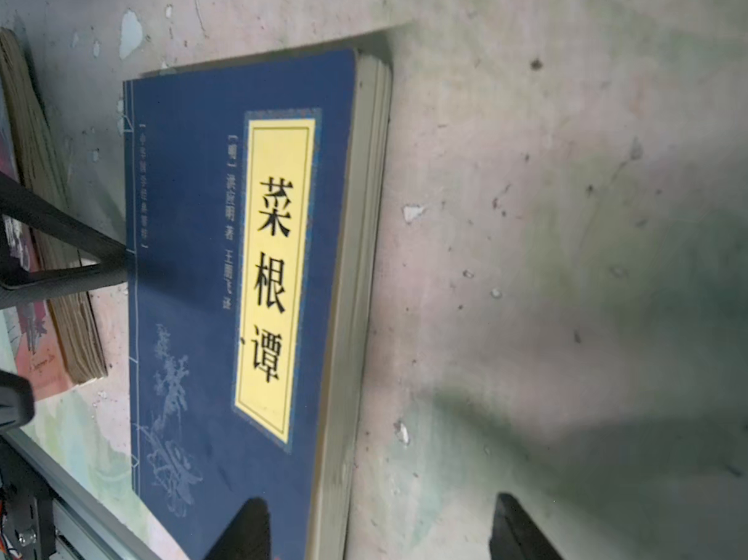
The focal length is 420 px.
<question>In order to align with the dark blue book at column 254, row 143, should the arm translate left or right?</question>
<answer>Left!</answer>
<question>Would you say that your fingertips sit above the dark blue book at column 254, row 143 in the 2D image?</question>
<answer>No.</answer>
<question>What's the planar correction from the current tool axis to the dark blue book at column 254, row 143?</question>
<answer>It's 1.4 inches to the left and 2.5 inches up.</answer>
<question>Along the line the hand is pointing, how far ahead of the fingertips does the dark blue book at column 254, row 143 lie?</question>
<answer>That'd be 3.0 inches.</answer>
